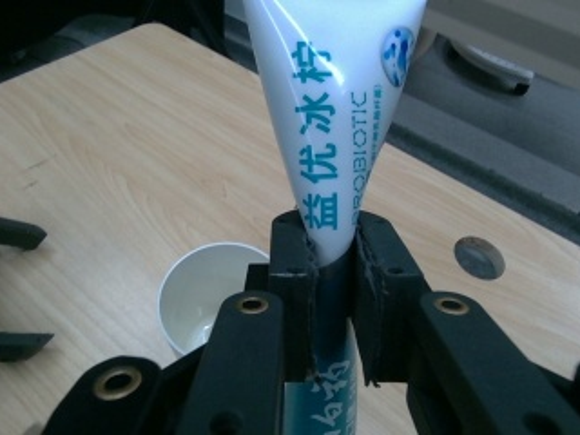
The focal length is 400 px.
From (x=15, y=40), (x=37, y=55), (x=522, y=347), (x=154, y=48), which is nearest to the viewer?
(x=522, y=347)

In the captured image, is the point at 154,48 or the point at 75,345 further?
the point at 154,48

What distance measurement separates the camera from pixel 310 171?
80 millimetres

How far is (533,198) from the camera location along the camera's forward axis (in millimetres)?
1273

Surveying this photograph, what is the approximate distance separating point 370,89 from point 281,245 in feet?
0.119

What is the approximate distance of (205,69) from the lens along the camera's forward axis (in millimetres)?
521

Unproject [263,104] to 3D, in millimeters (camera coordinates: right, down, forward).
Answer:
(-32, -140, 487)

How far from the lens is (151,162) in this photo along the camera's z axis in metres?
0.408

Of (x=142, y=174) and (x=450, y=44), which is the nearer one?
(x=142, y=174)

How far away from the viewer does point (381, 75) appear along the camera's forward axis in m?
0.074

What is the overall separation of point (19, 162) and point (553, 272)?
1.755 ft

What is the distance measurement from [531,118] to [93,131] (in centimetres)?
164.4

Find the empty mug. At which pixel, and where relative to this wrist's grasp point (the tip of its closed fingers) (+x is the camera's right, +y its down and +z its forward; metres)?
(203, 296), offset (-0.070, 0.049, 0.164)

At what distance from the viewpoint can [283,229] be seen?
92 mm

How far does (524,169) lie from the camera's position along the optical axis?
1354 mm

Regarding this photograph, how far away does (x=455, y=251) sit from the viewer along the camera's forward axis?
15.20 inches

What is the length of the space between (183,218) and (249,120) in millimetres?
159

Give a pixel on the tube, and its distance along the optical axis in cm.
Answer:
[341,118], 7.5 cm

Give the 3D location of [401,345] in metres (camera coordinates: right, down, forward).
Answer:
(0.022, 0.025, 0.077)
